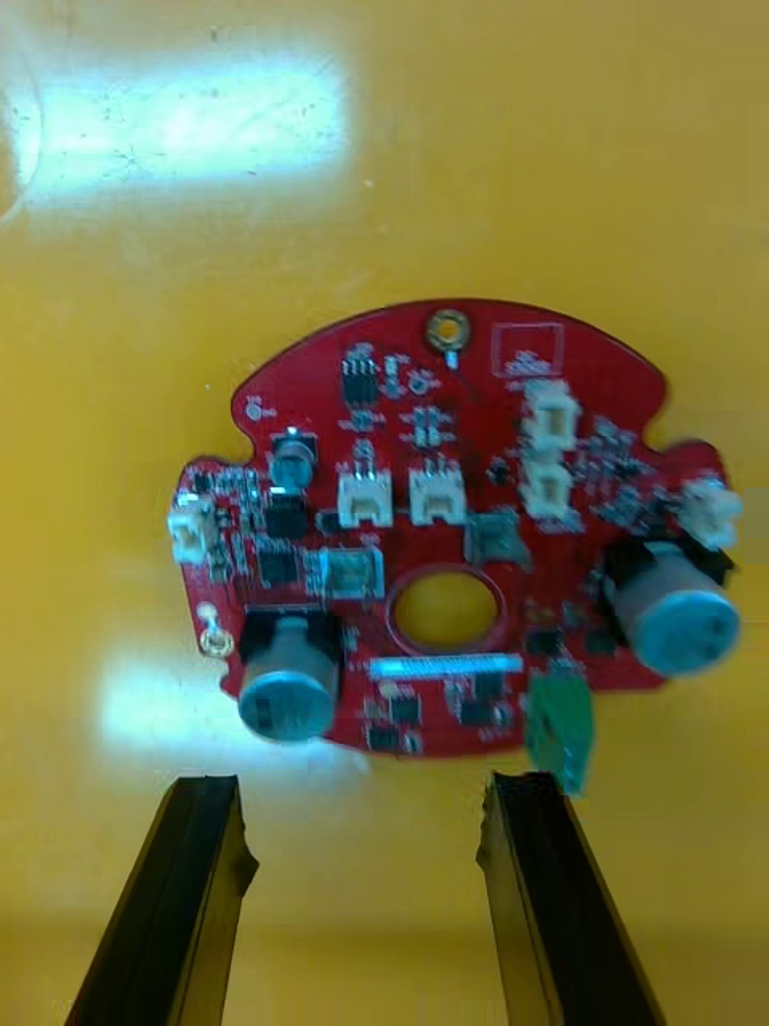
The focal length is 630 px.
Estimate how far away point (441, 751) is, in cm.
12.7
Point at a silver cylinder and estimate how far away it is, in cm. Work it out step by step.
Location: (287, 690)
Opposite edges: (281, 739), (301, 617)
Size in the image = √((301 − 281)² + (739 − 617)²) = 124 px
Actual size ≈ 2.0 cm
Depth = focal length × actual size ÷ size in the image = 630 × 2.0 ÷ 124 = 10.2 cm
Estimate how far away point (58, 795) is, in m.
0.13
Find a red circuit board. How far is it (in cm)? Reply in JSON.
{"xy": [479, 414], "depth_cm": 9.4}
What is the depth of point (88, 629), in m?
0.12
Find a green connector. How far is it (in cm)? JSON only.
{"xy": [559, 717], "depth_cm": 11.1}
